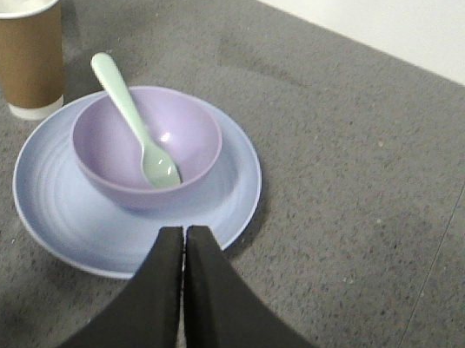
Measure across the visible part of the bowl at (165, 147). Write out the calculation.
True size ≈ 12.4 cm
Endpoints: (72, 147), (221, 147)
Apparent size = 221 - 72 = 149 px
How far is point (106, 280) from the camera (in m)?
0.338
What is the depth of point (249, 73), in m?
0.552
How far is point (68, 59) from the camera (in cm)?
54.1
